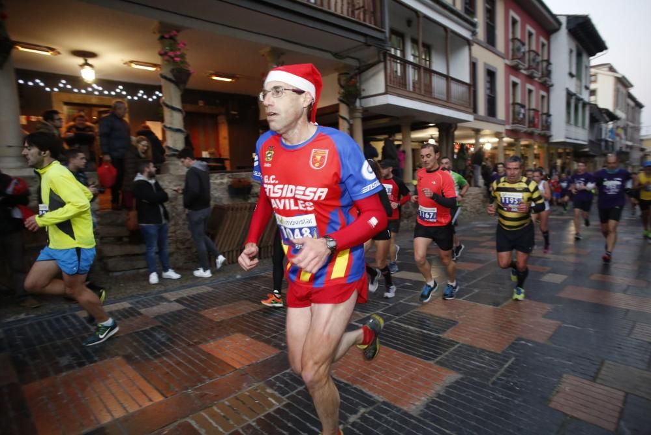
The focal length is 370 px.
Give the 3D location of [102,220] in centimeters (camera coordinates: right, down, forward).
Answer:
(-420, 6, 697)

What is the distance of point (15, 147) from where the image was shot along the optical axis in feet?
20.1

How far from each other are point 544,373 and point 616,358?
0.82 m

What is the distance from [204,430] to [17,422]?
1.36 m

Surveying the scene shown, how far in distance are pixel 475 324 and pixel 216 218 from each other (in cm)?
522

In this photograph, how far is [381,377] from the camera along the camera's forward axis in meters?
3.07

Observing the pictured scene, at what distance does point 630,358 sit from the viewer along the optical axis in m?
3.29

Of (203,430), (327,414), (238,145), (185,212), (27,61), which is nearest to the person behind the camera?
(327,414)

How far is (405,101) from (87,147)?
867 centimetres

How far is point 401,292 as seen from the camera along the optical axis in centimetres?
548

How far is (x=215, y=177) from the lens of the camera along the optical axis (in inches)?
328

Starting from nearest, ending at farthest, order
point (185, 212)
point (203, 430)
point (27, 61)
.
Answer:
point (203, 430) < point (185, 212) < point (27, 61)

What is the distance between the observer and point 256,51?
30.8ft

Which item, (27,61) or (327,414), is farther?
(27,61)

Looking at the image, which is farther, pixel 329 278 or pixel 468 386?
pixel 468 386

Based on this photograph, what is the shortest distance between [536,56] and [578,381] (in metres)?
25.6

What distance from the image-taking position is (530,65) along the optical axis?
2237 cm

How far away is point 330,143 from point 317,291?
814mm

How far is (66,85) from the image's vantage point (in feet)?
33.3

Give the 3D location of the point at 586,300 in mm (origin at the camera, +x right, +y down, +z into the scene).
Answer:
(3452, 1102, 4902)

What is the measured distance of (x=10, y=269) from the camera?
519cm

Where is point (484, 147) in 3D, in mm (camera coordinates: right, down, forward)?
(10194, -4483, 23661)

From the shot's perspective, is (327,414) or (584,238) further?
(584,238)
